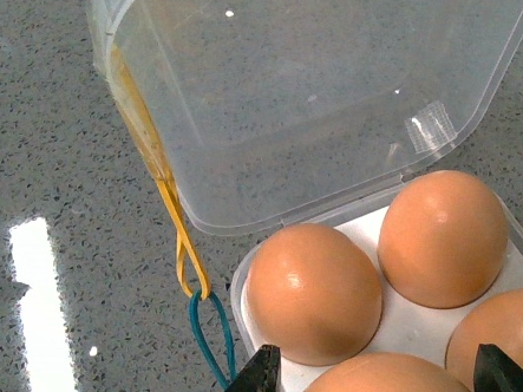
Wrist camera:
The smooth orange-brown egg seen at x=444, y=229 has a depth from the camera of 0.14 m.
A grasp on the smooth orange-brown egg seen at x=444, y=229 requires a jaw opening of about 0.04 m.
